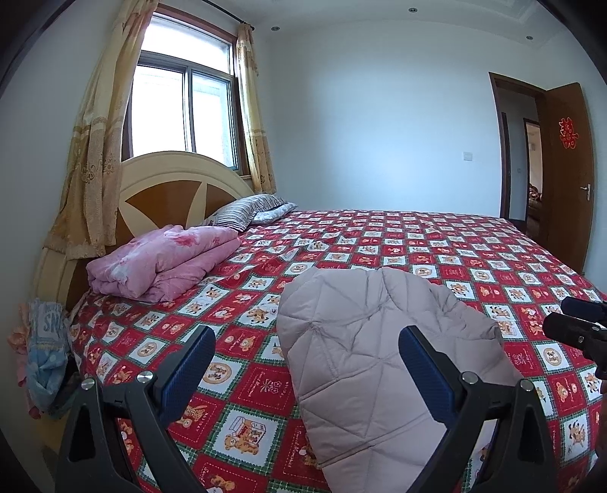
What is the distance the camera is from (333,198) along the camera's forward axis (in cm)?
244.2

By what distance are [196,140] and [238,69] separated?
884mm

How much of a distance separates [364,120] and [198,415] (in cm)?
253.1

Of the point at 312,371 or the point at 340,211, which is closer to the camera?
the point at 312,371

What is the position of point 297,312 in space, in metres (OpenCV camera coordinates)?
(-0.012, 0.069, 0.306)

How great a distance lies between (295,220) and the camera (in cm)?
143.9

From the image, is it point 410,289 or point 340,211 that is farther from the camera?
point 340,211

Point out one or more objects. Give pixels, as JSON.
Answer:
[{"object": "brown door", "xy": [569, 170]}]

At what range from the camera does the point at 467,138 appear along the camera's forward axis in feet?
5.606

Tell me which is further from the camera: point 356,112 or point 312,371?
point 356,112

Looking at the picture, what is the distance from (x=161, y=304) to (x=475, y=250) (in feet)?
3.614

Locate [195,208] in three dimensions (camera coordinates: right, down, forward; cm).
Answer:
(-70.0, -33.5, 133.0)

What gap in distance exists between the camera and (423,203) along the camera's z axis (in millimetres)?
2137

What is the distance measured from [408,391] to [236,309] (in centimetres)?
44.3

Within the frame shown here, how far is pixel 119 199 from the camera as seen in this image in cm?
81.8

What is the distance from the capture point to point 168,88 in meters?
1.088

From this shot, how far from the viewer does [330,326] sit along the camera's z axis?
277mm

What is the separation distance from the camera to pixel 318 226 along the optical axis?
1.225 meters
